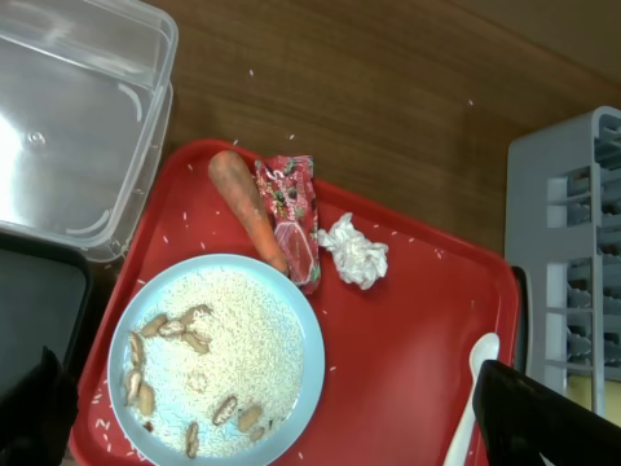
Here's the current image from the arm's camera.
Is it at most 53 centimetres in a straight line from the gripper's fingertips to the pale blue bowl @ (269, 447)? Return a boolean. true
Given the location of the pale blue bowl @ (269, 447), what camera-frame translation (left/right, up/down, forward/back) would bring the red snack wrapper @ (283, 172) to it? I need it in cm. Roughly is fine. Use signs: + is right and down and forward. (-1, 24, -4)
